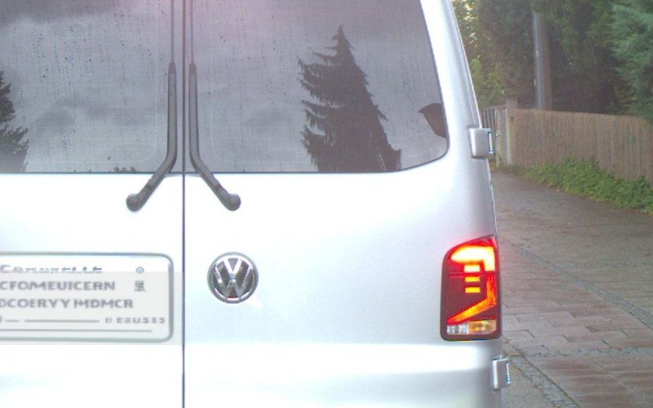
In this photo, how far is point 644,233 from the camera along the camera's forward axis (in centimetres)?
2435

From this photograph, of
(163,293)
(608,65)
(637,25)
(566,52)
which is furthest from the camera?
(566,52)

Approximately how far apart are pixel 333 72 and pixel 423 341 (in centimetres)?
76

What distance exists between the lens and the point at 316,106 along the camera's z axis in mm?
6549

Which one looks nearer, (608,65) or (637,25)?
(637,25)

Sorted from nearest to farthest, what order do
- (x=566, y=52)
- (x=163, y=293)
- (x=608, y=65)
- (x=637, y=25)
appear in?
(x=163, y=293), (x=637, y=25), (x=608, y=65), (x=566, y=52)

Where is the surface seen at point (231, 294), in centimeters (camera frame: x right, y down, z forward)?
(-25, 24, 650)

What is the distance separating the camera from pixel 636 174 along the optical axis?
3078cm

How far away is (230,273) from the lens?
6.55m

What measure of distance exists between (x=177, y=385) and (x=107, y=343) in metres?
0.22

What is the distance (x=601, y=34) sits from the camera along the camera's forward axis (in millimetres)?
33339

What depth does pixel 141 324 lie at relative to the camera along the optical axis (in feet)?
21.5

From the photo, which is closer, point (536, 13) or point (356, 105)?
point (356, 105)

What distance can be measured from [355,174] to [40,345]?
38.5 inches

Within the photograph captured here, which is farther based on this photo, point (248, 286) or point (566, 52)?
point (566, 52)

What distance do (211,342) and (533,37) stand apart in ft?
113

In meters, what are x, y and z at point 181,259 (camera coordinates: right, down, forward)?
(-0.39, 0.15, 6.55)

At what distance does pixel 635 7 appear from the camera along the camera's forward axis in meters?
27.3

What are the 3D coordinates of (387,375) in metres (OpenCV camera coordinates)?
(0.16, 0.46, 6.56)

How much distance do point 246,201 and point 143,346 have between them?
48 centimetres

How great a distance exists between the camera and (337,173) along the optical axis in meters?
6.57

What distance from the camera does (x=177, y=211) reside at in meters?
6.56

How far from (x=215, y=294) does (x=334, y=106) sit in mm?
599
